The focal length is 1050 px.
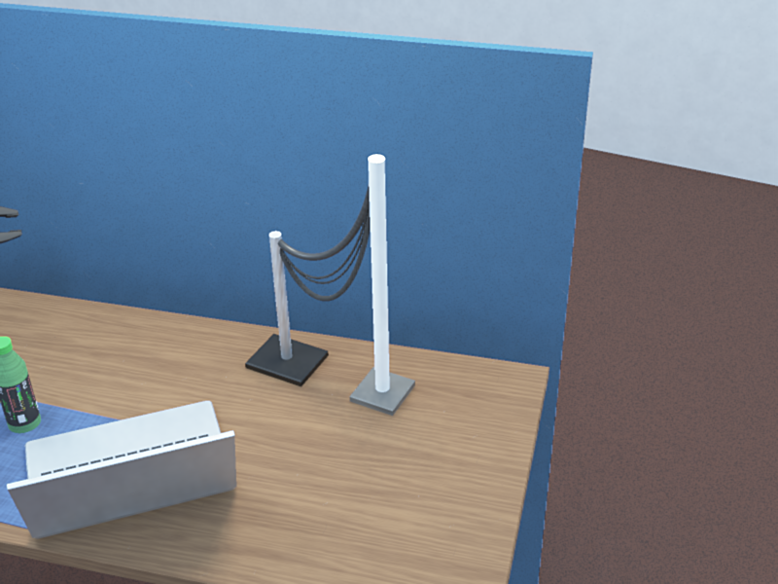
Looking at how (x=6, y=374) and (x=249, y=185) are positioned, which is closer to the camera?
(x=6, y=374)

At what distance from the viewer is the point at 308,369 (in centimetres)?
183.1

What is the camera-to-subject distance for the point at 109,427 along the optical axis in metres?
1.722

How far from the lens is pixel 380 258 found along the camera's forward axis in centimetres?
161.9

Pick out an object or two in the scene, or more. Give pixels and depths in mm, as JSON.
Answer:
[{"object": "laptop", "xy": [124, 475], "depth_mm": 1460}]

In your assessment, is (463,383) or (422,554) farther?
(463,383)

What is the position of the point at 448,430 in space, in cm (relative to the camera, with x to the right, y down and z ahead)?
(9.8, 22.6, 172.3)

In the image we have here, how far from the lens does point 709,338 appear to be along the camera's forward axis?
3.349m

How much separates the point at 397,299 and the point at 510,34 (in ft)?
8.103

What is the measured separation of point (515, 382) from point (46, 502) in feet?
2.601

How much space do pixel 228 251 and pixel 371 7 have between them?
2624mm

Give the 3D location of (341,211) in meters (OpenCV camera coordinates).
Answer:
(-0.088, -0.150, 1.973)

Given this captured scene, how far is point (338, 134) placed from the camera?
1878 mm

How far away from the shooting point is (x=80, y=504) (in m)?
1.495

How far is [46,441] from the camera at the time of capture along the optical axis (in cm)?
169.8

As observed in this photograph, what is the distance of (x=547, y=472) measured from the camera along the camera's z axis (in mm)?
2233

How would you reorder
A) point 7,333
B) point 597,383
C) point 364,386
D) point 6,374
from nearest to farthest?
1. point 6,374
2. point 364,386
3. point 7,333
4. point 597,383

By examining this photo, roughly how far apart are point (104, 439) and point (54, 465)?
0.286 ft
